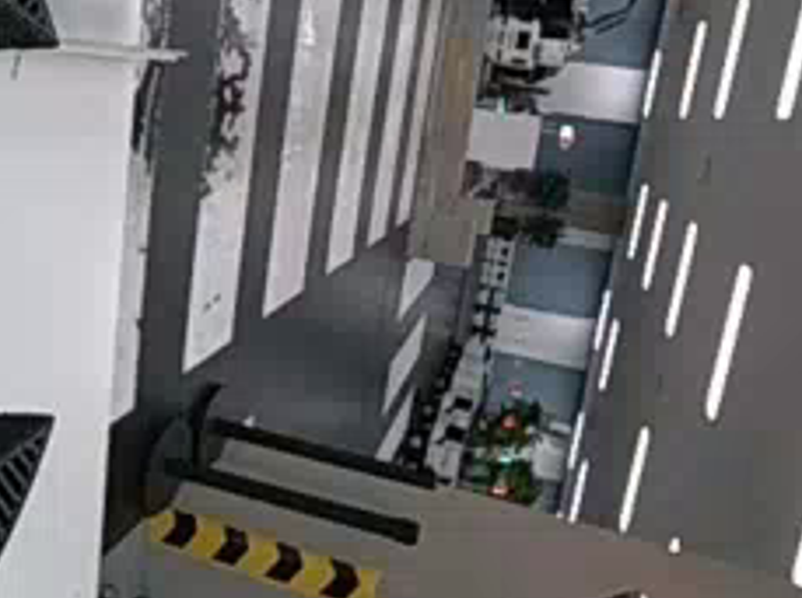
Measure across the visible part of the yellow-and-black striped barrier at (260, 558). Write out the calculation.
Real size ≈ 78.0 cm
Edges: (153, 525), (377, 595)
Apparent size = √((377 − 153)² + (595 − 525)²) = 235 px
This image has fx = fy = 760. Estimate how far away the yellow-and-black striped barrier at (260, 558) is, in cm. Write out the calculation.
Depth = focal length × real size / apparent size = 760 × 78.0 / 235 = 252.3 cm
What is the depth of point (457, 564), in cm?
255.2
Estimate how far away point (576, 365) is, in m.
13.07
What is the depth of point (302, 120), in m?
3.33
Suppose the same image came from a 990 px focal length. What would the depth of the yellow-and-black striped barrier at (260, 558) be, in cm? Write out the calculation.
Depth = focal length × real size / apparent size = 990 × 78.0 / 235 = 328.6 cm
